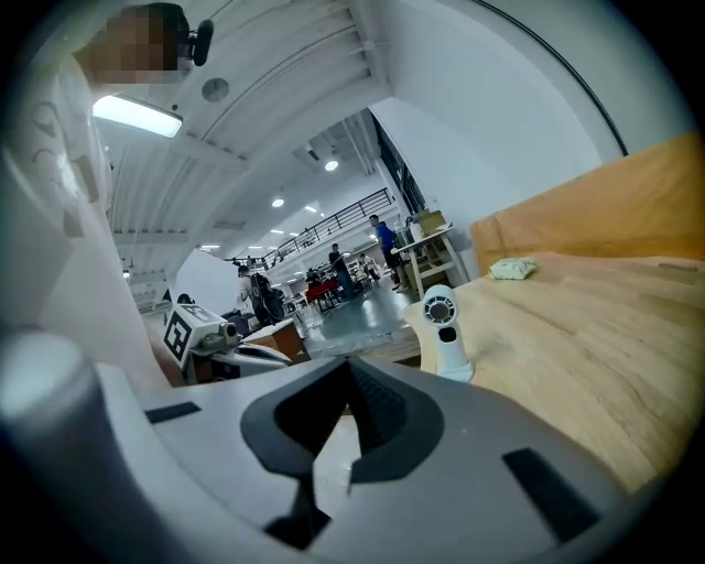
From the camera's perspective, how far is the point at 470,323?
1.307 ft

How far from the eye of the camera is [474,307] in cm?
46.6

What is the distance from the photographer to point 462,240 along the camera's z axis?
1.601 m

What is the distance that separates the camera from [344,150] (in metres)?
4.625

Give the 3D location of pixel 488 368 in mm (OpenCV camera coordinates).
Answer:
(253, 166, 230)

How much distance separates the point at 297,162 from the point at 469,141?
15.677 feet

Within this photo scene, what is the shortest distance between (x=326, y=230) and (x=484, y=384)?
5653 mm

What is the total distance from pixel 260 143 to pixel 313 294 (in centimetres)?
366.5

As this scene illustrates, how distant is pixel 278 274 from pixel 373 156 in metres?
5.024

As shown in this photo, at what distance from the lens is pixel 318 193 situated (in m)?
5.439

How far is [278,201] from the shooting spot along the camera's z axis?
5.073 metres

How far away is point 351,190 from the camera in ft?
17.843

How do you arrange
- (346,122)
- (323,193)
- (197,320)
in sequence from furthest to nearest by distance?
(323,193) > (346,122) > (197,320)

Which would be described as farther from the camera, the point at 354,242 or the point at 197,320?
the point at 354,242

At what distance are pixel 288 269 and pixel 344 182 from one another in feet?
11.543

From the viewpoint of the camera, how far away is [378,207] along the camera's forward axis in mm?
5198

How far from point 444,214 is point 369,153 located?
176.83 inches

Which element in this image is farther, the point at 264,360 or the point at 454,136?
the point at 454,136

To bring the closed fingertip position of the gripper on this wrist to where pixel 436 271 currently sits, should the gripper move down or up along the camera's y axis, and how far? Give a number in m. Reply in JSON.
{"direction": "up", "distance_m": 0.117}

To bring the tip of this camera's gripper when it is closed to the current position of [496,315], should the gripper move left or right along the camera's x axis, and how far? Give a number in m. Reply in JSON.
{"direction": "right", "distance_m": 0.406}

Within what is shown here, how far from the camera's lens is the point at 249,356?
0.666 ft

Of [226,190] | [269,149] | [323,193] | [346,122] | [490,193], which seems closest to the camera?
[490,193]

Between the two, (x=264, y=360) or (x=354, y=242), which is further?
(x=354, y=242)

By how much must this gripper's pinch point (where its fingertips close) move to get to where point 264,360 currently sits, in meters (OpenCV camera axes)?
(-0.105, 0.056, 0.086)

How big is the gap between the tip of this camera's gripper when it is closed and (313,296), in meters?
4.574

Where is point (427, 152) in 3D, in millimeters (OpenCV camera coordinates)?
(831, -1341, 1433)

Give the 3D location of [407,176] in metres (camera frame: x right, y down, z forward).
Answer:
(1.345, -2.395, 3.469)
